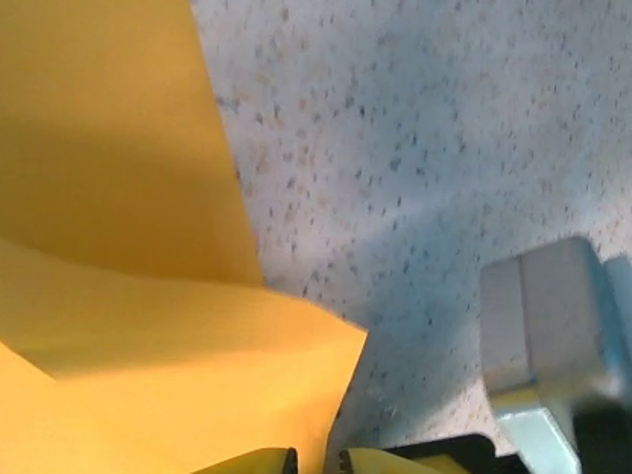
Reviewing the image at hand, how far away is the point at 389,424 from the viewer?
0.20 meters

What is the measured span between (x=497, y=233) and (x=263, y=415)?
11.5cm

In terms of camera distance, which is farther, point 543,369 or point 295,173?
point 295,173

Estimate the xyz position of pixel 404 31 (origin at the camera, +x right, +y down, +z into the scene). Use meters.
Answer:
(0.024, -0.056, 0.162)

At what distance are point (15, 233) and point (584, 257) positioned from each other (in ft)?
0.35

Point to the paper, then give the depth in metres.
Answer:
(6,353), 0.109 metres

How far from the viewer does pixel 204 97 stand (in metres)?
0.13

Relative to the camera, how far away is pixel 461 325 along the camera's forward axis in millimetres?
218

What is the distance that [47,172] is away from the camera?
0.11 meters

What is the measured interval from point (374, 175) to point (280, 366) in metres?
0.06

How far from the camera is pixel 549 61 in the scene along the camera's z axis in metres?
0.21

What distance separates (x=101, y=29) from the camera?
0.359 ft

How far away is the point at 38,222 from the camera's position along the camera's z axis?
110mm

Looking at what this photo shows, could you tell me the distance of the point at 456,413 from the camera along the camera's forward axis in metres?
0.23

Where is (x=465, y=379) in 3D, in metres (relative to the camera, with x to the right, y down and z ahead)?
(0.058, 0.056, 0.229)

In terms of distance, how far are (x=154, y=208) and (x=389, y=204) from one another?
2.96 inches

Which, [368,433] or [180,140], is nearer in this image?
[180,140]

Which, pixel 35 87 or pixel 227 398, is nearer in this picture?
pixel 35 87
